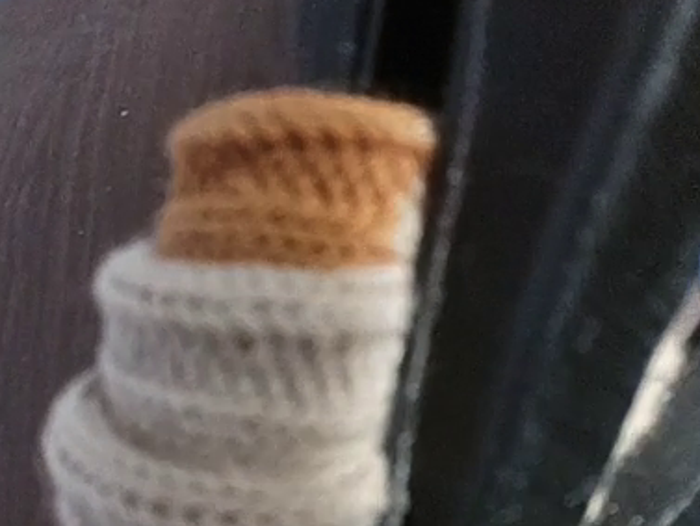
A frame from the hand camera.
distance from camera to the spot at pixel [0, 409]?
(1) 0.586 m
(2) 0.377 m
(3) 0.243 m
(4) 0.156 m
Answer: 2
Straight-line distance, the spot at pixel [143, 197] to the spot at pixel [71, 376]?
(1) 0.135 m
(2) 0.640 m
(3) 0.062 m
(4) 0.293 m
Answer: 1
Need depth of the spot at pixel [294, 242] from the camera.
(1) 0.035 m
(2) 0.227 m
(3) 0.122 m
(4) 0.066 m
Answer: 1
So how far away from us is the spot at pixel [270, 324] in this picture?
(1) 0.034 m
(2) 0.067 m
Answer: 1
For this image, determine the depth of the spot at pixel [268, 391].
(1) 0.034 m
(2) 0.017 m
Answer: 1
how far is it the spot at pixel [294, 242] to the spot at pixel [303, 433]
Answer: 0.011 m
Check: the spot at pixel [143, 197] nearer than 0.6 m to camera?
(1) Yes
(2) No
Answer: 1
